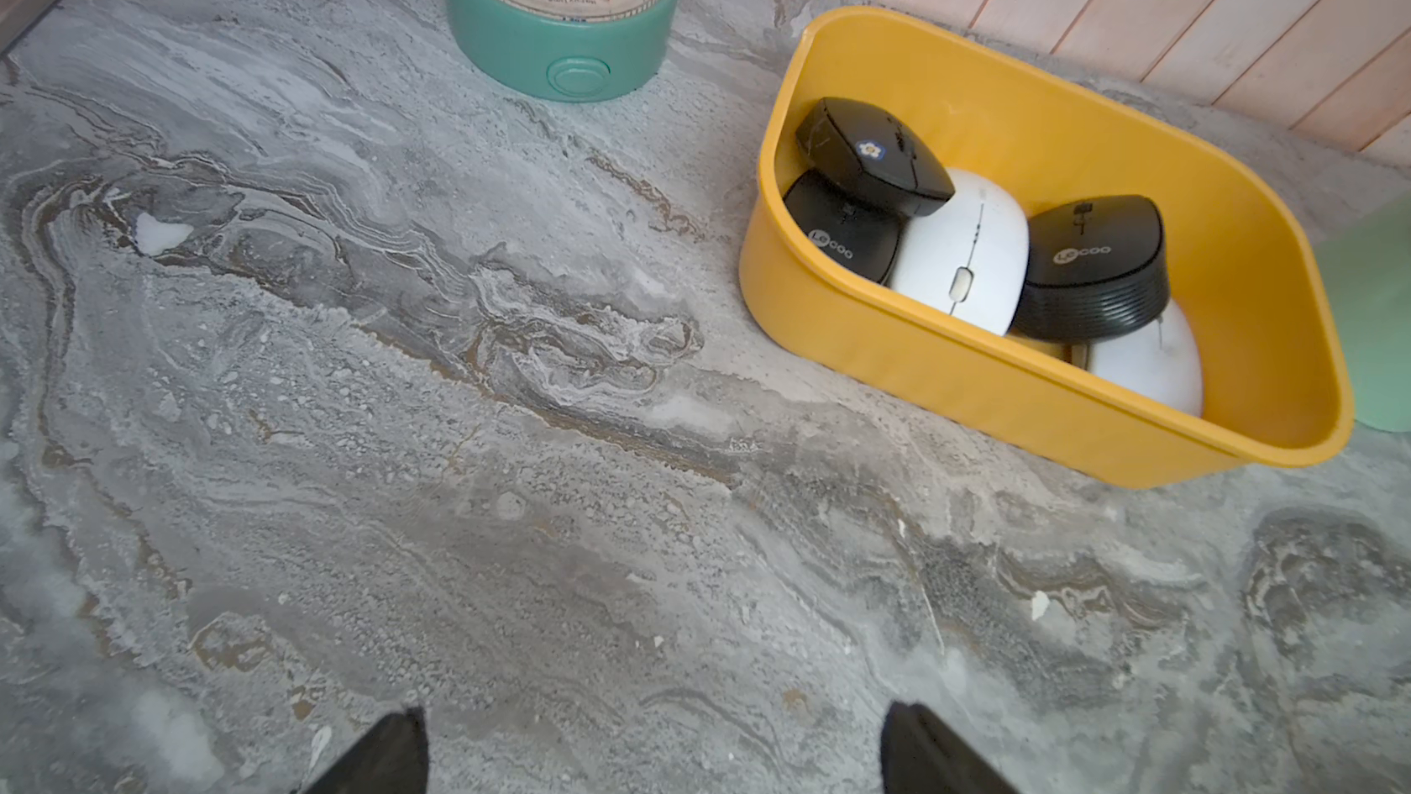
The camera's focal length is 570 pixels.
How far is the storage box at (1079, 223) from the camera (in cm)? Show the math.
Physical span ≈ 16.5 cm
Edges: (992, 435), (1128, 108)
Apparent span = √((1128 - 992)² + (435 - 108)²) = 354 px
Depth = focal length × physical span / apparent span = 570 × 16.5 / 354 = 26.6 cm
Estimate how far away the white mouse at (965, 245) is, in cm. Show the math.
Physical span ≈ 5.5 cm
Edges: (909, 222), (1024, 270)
Apparent span = √((1024 - 909)² + (270 - 222)²) = 125 px
Depth = focal length × physical span / apparent span = 570 × 5.5 / 125 = 25.1 cm
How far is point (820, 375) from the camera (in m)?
0.253
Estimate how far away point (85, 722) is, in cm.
16.2
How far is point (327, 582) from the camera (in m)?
0.187
